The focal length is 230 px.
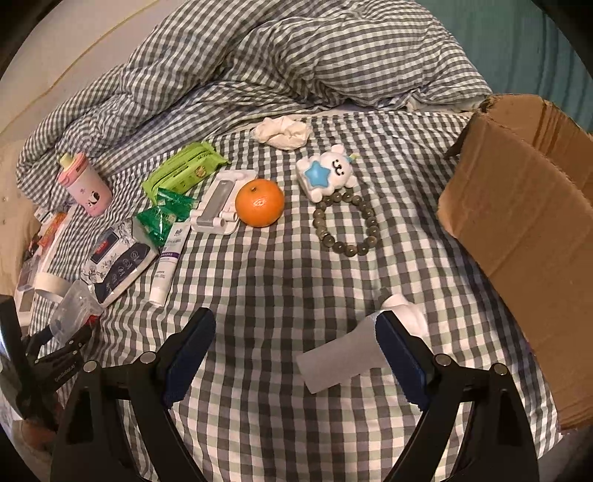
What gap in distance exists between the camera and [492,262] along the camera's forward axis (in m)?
0.13

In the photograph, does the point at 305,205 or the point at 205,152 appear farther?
the point at 205,152

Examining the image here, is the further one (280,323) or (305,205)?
(305,205)

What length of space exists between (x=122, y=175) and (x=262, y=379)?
1.732ft

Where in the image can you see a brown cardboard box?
(526, 230)

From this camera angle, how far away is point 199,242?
0.840 ft

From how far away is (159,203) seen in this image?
278mm

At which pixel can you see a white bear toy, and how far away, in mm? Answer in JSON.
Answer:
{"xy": [326, 172], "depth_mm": 235}

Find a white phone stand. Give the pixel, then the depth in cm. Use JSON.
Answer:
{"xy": [219, 204], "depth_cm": 26.0}

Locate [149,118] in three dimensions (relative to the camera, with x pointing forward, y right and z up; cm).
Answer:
(34.1, -30.5, 26.9)

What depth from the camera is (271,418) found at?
0.14 meters

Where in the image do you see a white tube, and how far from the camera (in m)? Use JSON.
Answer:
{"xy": [169, 260], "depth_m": 0.235}

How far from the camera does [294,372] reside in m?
0.17

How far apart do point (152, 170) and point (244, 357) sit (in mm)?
408

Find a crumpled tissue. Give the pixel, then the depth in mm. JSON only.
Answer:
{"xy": [284, 132], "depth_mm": 315}

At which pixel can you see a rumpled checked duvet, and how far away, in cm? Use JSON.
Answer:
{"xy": [259, 59], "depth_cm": 31.0}

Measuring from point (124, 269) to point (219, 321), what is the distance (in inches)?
5.92

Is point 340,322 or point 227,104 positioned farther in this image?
point 227,104

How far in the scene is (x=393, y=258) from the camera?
20.4cm

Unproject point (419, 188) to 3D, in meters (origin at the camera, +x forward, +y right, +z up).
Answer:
(0.241, 0.148, 0.072)

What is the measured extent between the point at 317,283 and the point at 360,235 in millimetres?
68

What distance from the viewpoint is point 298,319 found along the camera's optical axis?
0.19m

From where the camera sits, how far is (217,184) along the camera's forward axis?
0.29m
